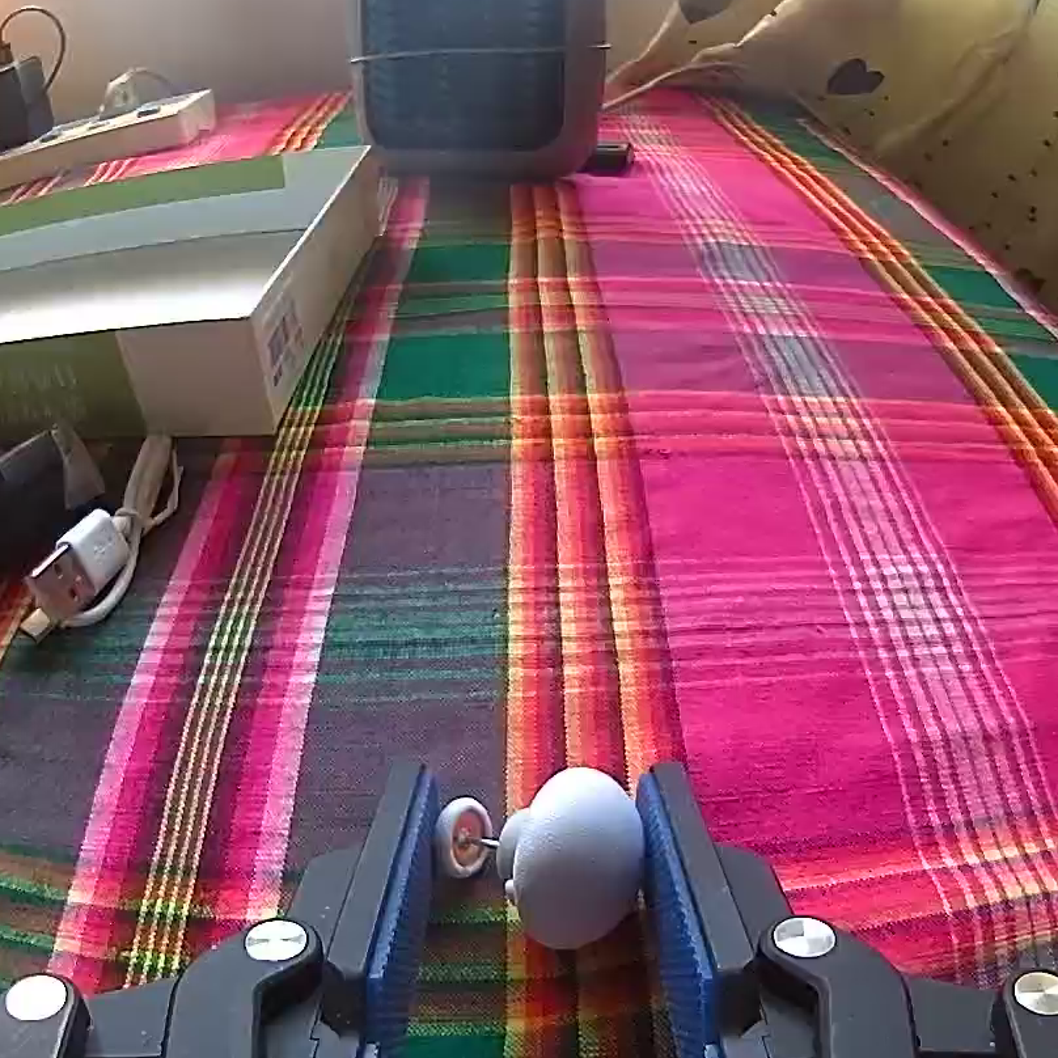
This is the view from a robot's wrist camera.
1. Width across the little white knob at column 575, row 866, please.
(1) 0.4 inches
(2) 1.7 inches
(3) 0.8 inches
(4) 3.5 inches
(3) 0.8 inches
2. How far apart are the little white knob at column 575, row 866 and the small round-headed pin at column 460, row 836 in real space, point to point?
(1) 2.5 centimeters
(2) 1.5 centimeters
(1) 2.5 centimeters
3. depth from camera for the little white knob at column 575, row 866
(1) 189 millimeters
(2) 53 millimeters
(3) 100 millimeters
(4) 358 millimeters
(3) 100 millimeters
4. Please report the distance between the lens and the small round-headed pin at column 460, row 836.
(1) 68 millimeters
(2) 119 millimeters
(2) 119 millimeters
